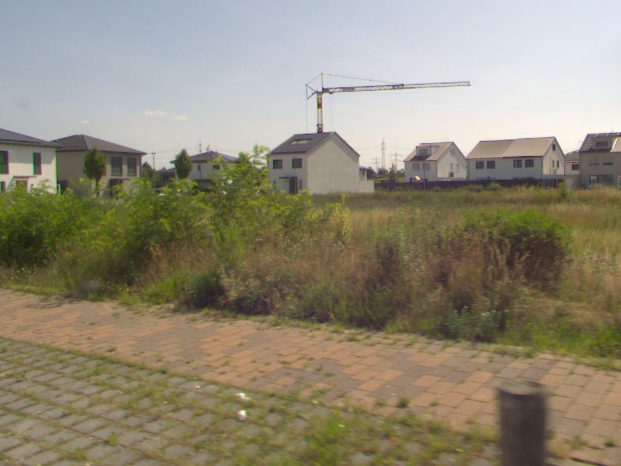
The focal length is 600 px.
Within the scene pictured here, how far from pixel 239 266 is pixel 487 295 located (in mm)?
3046

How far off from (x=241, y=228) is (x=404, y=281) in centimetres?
279

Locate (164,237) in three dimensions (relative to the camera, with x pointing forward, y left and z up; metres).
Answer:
(8.97, 2.02, -0.05)

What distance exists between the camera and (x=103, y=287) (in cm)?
859

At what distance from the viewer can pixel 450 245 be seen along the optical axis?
6.85 m

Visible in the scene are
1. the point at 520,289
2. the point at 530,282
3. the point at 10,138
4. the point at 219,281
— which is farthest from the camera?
the point at 10,138

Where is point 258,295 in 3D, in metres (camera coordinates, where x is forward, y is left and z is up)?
(7.00, 0.56, -0.67)

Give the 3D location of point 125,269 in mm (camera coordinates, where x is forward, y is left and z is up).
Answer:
(8697, 2459, -466)

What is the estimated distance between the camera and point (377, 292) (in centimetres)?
635

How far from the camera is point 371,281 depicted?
670cm

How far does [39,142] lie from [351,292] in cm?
7016

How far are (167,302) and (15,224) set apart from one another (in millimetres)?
5042

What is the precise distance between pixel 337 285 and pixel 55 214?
665 centimetres

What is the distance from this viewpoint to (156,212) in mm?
8968

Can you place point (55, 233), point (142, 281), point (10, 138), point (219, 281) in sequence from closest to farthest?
point (219, 281) < point (142, 281) < point (55, 233) < point (10, 138)

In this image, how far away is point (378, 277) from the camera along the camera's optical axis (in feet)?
21.7

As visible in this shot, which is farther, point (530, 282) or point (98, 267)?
point (98, 267)

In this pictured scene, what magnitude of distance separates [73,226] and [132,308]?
14.2ft

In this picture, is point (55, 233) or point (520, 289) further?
point (55, 233)

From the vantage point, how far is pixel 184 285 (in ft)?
26.4

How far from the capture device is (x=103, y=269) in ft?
29.5

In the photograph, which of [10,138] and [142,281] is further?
[10,138]

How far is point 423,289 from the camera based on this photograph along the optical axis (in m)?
6.46
